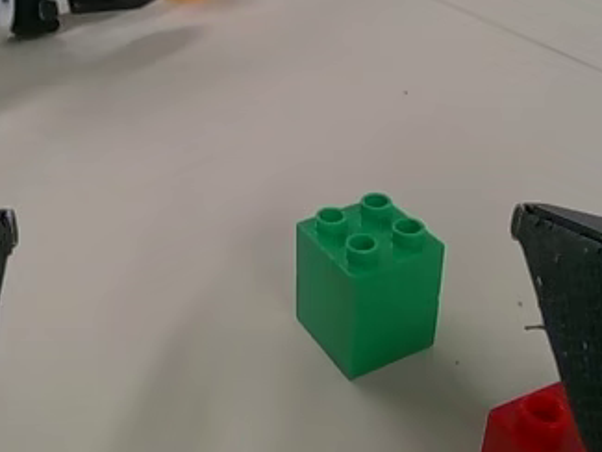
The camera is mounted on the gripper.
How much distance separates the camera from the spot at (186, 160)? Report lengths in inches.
roughly 13.0 in
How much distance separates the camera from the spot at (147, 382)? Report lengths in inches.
roughly 8.7 in
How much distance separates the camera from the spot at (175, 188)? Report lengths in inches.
roughly 12.2 in
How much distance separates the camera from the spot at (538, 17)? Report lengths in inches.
roughly 18.8 in
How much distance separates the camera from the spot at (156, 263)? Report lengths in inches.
roughly 10.5 in
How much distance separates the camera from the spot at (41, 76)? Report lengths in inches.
roughly 16.1 in
